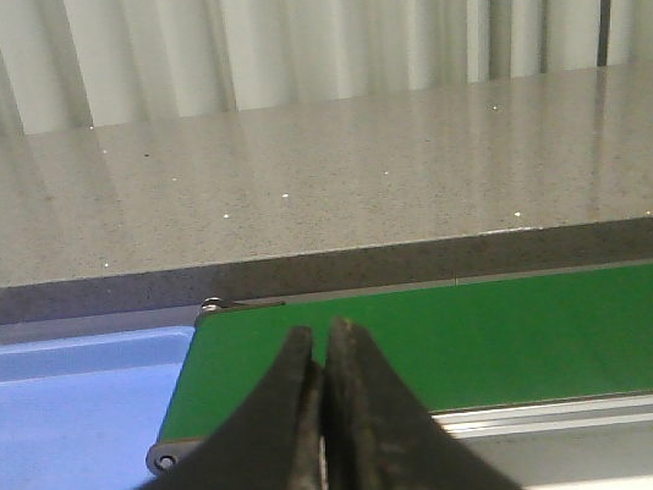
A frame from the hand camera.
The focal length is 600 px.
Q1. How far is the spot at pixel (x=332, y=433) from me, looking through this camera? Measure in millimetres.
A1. Depth: 101 millimetres.

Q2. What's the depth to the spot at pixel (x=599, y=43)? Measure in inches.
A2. Roughly 42.7 inches.

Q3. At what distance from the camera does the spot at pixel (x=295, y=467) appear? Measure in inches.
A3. The spot at pixel (x=295, y=467) sits about 2.7 inches away.

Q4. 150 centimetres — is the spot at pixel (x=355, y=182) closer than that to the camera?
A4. yes

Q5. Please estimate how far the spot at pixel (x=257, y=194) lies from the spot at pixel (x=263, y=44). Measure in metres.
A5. Best guess: 0.473 metres.

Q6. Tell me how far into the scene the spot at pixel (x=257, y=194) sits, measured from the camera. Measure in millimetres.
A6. Somewhere near 705 millimetres.

